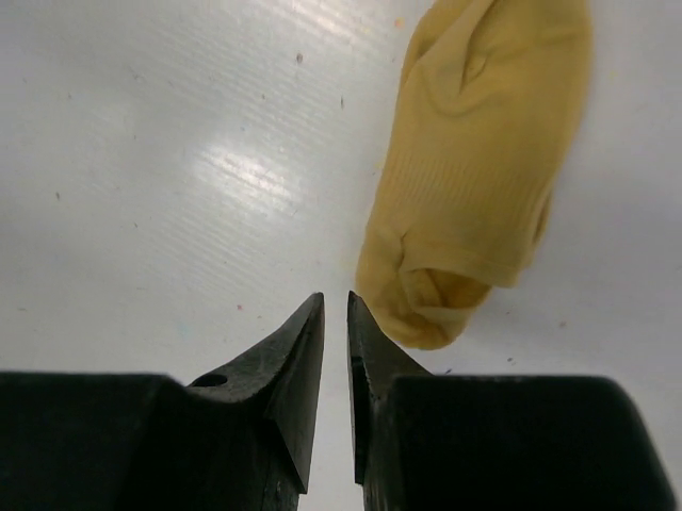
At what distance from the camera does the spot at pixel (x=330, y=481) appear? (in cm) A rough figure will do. Roughly 26 centimeters
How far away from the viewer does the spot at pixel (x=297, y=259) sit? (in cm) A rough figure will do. Roughly 21 centimeters
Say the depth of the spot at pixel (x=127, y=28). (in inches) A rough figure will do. Roughly 7 inches
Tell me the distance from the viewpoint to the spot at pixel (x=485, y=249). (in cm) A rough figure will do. Roughly 19 centimeters
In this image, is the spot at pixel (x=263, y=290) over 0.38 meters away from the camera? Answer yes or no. No
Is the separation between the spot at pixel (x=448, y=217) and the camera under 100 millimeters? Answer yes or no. No
